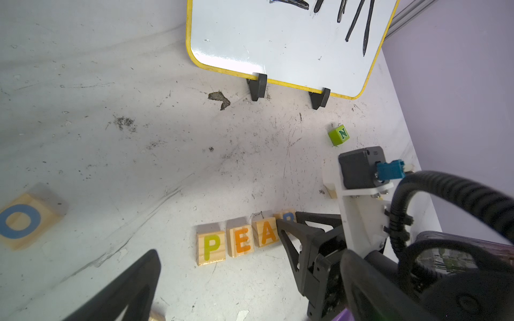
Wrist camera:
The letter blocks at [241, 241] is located 13.0 cm from the end effector's fingertips.
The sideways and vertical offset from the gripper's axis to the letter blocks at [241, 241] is 1.4 cm to the left and 9.4 cm down.
